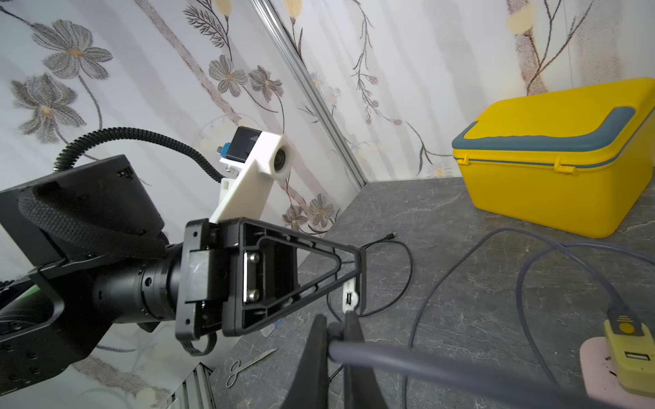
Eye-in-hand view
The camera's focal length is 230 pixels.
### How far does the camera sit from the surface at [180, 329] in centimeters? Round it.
13 cm.

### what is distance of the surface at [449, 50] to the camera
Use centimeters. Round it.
48 cm.

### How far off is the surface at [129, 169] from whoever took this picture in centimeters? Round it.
16 cm.

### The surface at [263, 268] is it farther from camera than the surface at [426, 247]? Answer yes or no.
No.

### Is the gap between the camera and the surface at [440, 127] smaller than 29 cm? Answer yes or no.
No.

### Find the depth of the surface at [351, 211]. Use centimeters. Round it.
79 cm.

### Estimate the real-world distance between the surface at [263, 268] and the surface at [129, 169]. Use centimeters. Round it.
12 cm.

